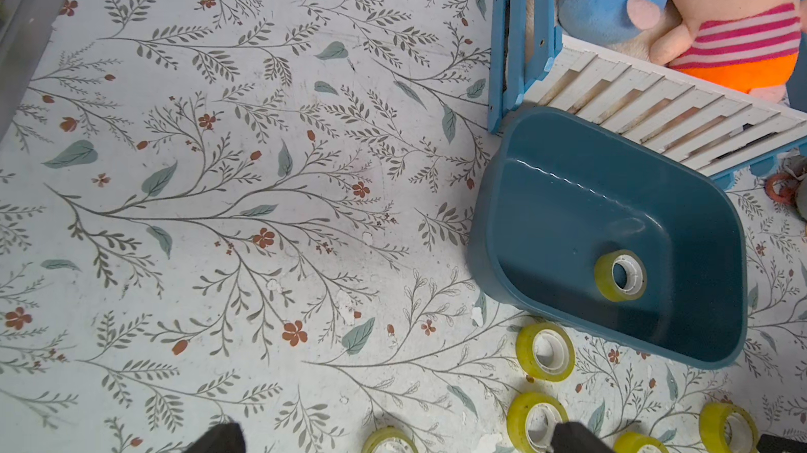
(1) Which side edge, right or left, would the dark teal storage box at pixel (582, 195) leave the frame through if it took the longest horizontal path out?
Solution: Left.
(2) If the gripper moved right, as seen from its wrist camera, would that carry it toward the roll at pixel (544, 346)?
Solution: Yes.
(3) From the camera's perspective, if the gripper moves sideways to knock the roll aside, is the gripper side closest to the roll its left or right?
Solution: Right.
